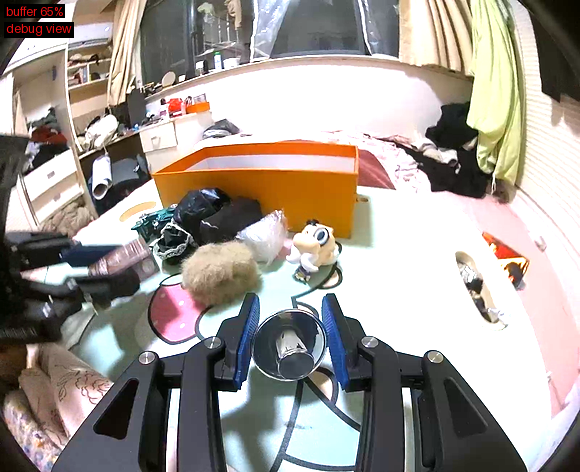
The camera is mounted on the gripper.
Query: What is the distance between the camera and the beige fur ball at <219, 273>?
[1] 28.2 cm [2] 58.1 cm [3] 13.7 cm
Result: 3
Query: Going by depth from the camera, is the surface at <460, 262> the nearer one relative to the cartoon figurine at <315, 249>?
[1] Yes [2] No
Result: 2
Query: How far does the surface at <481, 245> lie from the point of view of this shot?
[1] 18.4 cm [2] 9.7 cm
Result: 1
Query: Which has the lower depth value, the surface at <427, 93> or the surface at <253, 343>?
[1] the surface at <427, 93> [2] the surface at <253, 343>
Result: 2
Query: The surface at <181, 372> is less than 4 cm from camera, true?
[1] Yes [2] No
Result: 2
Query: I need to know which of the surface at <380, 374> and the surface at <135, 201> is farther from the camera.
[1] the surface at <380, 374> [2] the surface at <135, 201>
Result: 2
